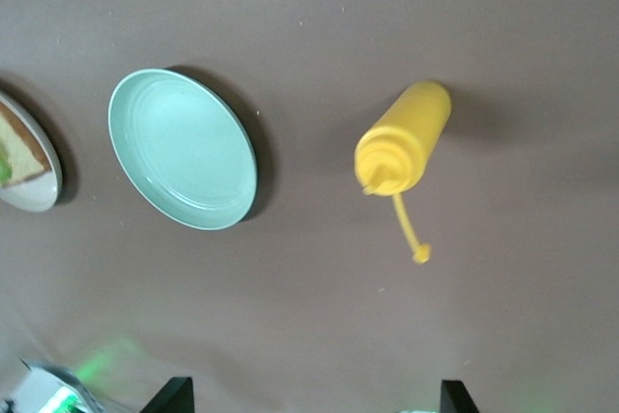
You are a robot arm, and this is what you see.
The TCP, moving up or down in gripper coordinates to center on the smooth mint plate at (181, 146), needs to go 127 millimeters up.
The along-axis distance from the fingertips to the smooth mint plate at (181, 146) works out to 360 millimeters.
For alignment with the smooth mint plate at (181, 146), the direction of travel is left.
